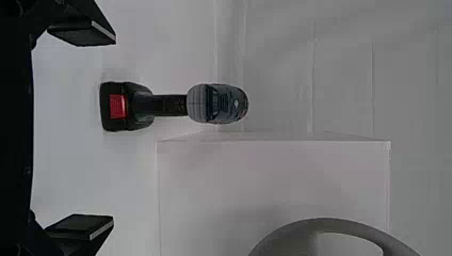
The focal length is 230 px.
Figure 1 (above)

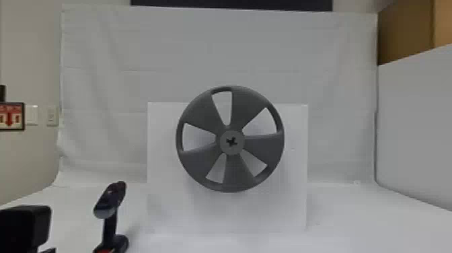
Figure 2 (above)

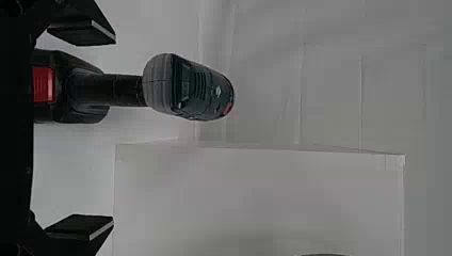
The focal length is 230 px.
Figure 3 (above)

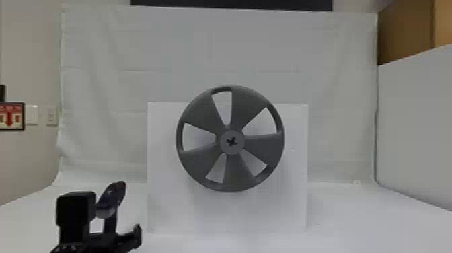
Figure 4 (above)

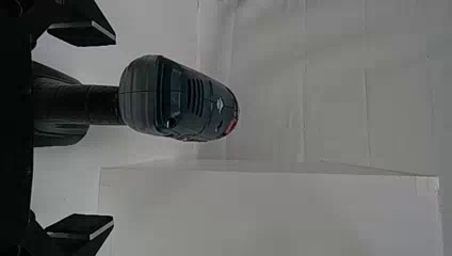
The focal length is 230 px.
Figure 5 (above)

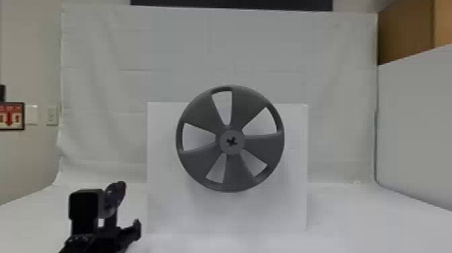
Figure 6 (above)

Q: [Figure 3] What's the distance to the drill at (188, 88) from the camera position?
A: 16.2 cm
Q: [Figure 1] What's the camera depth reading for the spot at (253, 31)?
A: 97.5 cm
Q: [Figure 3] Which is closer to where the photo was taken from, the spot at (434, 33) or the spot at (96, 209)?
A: the spot at (96, 209)
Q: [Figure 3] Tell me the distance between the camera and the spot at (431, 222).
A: 83.5 cm
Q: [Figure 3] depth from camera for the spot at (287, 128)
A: 88.8 cm
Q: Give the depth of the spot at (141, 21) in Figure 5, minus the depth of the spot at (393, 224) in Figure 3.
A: 11.1 cm
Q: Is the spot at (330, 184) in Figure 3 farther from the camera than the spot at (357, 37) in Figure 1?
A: no
